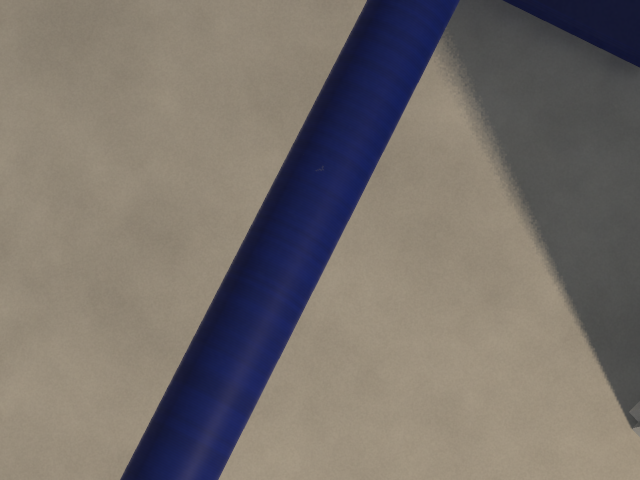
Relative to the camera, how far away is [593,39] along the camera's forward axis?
1.938 ft

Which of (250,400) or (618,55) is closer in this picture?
(250,400)

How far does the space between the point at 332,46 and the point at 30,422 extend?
0.574ft

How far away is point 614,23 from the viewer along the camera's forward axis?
58.7 centimetres

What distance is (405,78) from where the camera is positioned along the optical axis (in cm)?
40.4

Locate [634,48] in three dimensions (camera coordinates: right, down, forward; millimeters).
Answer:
(115, -70, 586)

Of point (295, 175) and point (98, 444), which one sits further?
point (98, 444)

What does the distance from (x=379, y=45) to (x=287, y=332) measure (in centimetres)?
7.6

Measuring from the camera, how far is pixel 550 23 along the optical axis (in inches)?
23.46

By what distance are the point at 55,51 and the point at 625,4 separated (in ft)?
0.689

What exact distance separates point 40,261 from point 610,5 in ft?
0.747

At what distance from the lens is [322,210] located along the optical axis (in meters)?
0.395

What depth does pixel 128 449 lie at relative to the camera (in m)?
0.563

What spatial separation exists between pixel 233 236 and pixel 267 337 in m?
0.191

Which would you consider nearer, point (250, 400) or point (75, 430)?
point (250, 400)

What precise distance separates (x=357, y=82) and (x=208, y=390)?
0.085 metres

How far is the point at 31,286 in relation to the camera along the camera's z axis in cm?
57.2

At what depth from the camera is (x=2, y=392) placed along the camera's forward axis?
0.565m

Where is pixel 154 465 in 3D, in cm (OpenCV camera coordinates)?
(-4.0, 5.4, 38.2)

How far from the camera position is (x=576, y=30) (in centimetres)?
59.0

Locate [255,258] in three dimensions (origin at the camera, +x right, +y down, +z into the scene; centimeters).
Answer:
(-1.6, 0.5, 39.3)
